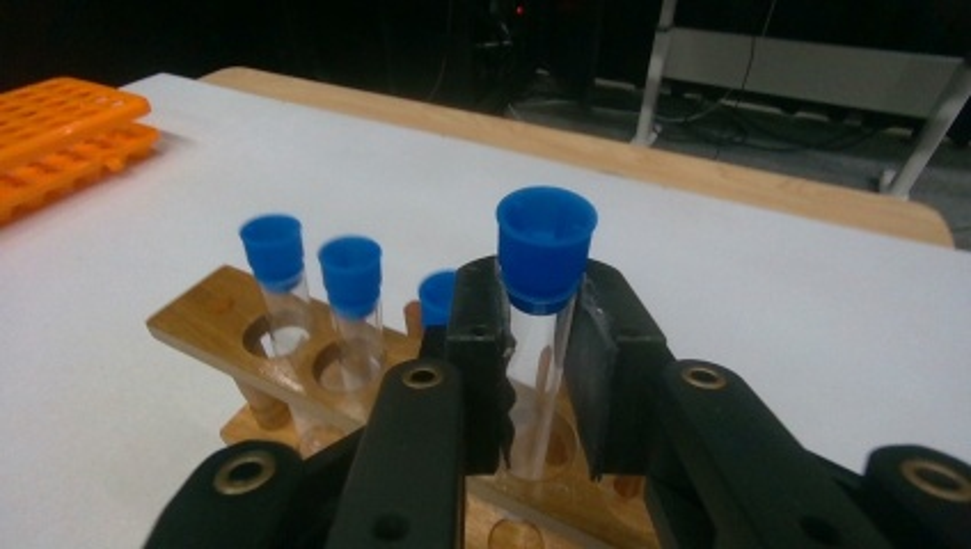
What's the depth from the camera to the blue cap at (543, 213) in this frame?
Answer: 8.0 cm
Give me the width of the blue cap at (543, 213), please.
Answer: 1.4 cm
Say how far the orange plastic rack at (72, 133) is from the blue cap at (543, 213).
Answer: 44.6 cm
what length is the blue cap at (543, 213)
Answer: 2.1 cm
